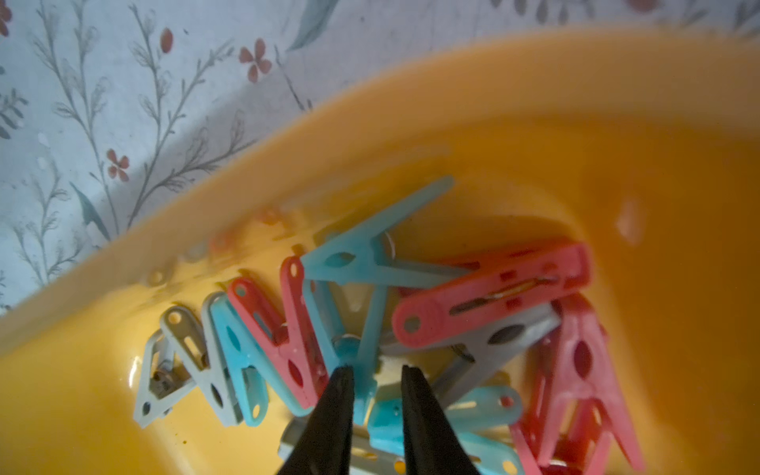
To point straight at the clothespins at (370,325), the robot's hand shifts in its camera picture up.
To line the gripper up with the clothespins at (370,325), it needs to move 0.3 centimetres to the left.
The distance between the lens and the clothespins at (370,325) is 9.5 centimetres.
